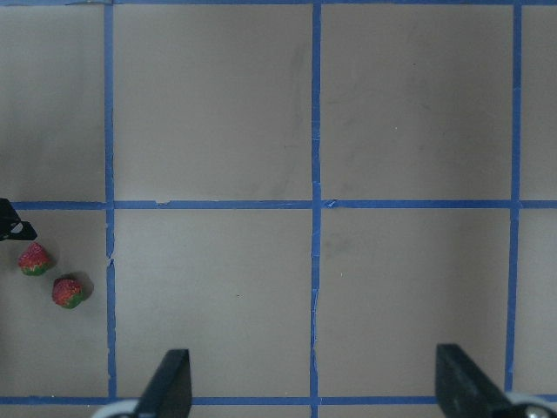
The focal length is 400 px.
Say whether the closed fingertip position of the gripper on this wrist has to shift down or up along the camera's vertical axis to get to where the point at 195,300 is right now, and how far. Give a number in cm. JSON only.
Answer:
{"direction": "down", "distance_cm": 4.9}

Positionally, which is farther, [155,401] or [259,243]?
[259,243]

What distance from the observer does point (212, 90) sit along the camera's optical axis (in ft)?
1.54

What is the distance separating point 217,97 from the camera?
18.46 inches

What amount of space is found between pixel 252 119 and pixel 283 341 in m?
0.27

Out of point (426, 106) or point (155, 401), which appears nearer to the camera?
point (155, 401)

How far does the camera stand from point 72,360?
484mm

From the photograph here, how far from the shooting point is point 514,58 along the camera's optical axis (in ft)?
1.54

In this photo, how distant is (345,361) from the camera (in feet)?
1.59

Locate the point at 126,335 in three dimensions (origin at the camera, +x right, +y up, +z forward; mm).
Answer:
(-183, -150, 483)

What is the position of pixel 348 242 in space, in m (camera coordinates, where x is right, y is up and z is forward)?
(0.081, -0.038, 0.479)

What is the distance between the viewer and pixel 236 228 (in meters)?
0.48

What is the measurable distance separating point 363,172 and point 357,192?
0.02 m

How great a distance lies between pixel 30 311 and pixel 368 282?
15.94 inches

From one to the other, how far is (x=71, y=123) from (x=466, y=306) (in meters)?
0.51

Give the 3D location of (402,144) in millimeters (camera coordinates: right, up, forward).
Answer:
(144, 77, 473)

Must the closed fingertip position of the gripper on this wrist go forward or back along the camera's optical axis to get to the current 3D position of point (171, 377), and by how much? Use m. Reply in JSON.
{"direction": "back", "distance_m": 0.037}

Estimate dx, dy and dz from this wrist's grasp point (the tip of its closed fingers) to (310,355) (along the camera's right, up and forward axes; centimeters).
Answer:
(2.4, -11.7, 32.5)

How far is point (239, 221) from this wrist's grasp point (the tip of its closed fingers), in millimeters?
325

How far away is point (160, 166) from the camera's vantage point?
1.551 feet

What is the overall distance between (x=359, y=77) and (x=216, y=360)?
0.38 meters

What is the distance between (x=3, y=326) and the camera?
0.48m

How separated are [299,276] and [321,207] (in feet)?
0.28

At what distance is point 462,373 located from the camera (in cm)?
12.4
